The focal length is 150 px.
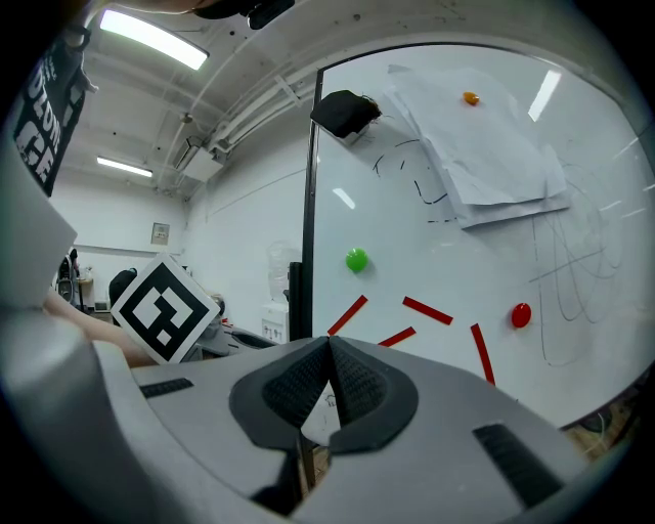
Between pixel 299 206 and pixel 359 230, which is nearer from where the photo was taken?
pixel 359 230

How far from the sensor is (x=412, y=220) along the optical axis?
17.6 centimetres

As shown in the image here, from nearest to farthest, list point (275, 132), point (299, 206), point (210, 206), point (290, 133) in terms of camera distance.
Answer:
point (299, 206) < point (290, 133) < point (275, 132) < point (210, 206)

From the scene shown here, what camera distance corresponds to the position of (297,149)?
154.3 centimetres

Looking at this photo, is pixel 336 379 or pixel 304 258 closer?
pixel 336 379

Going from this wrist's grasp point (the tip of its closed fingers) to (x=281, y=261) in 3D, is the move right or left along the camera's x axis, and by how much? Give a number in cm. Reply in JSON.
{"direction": "left", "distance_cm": 37.1}

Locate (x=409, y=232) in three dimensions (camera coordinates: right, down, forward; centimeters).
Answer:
(10.0, -3.5, 17.7)

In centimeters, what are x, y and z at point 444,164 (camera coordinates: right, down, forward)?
(14.5, -12.2, 14.8)

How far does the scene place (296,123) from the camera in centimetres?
160.2

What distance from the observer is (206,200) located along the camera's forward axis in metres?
2.735

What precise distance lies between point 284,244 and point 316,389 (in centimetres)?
124.0

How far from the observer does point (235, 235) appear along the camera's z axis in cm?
197.9

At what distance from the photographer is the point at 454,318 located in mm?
145

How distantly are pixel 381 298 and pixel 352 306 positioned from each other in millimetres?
41

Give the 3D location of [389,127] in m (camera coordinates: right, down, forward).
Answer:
(0.096, -0.214, 0.192)

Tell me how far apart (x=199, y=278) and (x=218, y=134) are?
271.4cm

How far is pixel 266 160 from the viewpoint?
179.2 cm

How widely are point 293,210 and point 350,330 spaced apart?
4.842 ft

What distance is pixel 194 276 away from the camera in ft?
9.250

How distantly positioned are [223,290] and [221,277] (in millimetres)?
200

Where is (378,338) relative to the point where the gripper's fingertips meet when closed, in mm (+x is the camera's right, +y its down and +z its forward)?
(71, 49, 79)

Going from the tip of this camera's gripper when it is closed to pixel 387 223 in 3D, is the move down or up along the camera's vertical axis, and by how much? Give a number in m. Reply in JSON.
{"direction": "up", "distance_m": 0.102}

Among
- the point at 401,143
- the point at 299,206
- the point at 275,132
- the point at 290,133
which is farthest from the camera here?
the point at 275,132

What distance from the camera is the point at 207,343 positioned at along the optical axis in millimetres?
96

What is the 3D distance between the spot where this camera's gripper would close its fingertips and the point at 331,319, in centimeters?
11.7

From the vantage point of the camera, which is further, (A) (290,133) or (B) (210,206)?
(B) (210,206)

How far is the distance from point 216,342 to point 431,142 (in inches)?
13.00
